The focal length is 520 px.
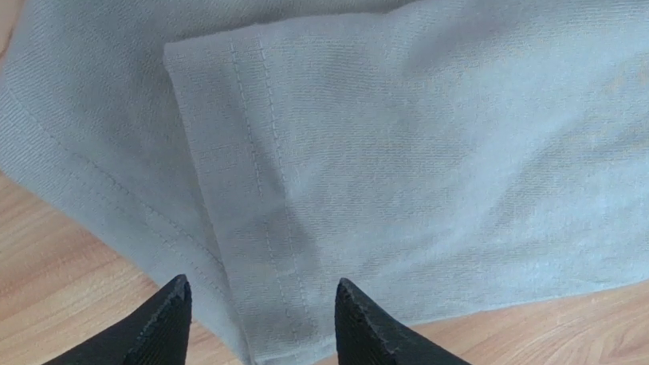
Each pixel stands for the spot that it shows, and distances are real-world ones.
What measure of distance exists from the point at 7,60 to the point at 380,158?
0.347 ft

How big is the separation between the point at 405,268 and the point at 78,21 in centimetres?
12.0

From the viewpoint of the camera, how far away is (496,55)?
145mm

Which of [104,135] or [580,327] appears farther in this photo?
[580,327]

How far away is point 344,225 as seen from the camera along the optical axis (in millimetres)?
160

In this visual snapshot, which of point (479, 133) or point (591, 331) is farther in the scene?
point (591, 331)

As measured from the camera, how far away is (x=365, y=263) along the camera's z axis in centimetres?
16.6

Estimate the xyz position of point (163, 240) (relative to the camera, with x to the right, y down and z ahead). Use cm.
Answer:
(-5.2, 1.8, 15.9)

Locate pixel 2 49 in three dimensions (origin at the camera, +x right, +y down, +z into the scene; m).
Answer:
(-0.087, -0.036, 0.133)

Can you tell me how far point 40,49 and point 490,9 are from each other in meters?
0.118

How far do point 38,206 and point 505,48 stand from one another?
0.468ft

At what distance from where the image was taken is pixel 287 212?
15.7cm

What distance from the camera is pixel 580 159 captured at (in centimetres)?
16.4

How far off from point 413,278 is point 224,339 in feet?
0.225

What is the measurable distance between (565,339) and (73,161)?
19.0cm

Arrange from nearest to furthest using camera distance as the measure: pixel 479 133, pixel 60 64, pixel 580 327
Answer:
pixel 60 64, pixel 479 133, pixel 580 327

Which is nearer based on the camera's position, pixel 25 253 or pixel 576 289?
pixel 25 253

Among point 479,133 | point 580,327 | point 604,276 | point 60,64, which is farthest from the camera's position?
point 580,327

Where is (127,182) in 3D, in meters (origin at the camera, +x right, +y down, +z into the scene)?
(-0.059, 0.000, 0.150)

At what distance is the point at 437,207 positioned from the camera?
6.32 inches

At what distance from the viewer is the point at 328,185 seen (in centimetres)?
15.5

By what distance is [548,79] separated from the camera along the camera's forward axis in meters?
0.152

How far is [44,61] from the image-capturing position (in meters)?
0.133
